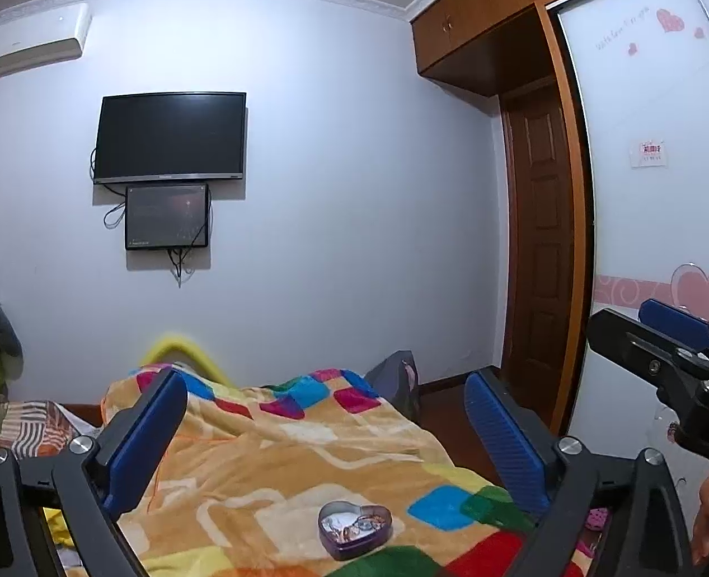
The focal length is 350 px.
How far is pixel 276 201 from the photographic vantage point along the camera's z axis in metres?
1.595

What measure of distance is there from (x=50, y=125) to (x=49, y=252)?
0.648 m

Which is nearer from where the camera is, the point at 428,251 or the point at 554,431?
the point at 554,431

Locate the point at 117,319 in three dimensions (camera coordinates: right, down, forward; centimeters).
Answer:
(-110.0, 15.7, 133.2)

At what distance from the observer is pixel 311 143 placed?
5.348 feet

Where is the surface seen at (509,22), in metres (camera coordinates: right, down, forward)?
(0.764, -1.224, 1.129)

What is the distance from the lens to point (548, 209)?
183.1 centimetres

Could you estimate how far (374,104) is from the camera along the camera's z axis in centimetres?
174.9

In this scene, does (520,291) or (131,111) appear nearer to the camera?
(131,111)

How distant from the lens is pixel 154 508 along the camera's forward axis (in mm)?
428

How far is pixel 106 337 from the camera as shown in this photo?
4.300 ft

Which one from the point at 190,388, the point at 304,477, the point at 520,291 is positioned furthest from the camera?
the point at 520,291

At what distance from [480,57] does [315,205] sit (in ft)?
4.206

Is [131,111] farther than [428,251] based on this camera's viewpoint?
No

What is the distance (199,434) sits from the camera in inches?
25.91

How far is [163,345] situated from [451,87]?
230.5 cm

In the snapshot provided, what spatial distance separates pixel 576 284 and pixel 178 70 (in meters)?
2.008

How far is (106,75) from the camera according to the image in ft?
3.709

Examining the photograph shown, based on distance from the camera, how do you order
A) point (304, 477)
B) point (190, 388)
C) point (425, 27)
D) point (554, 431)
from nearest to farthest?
point (304, 477) < point (190, 388) < point (554, 431) < point (425, 27)

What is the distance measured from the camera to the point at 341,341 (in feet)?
5.981

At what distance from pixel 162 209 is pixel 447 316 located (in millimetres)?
1711

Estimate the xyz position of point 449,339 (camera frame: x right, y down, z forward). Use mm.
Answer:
(615, 327, 2150)

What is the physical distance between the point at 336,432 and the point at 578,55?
5.216ft
